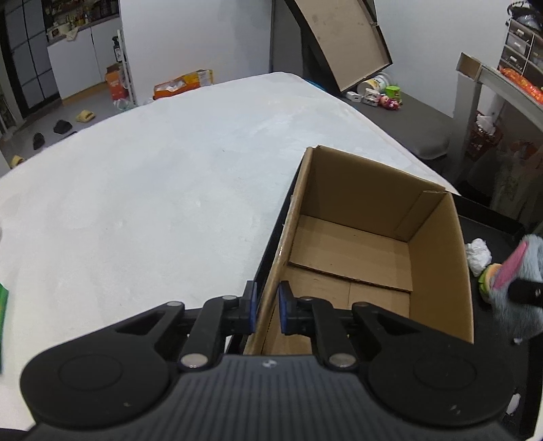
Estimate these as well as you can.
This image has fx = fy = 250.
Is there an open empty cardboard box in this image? yes
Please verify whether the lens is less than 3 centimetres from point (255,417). no
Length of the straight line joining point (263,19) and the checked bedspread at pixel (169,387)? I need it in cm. not in view
